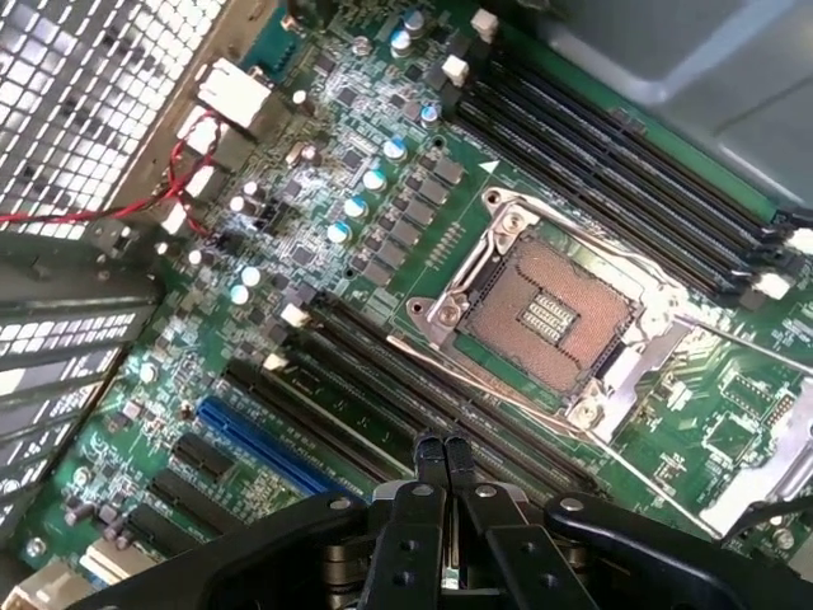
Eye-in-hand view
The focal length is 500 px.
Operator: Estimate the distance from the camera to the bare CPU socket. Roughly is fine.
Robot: Roughly 21 cm
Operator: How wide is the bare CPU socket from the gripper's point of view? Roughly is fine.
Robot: Roughly 6 cm
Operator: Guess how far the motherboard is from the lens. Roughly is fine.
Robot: Roughly 22 cm
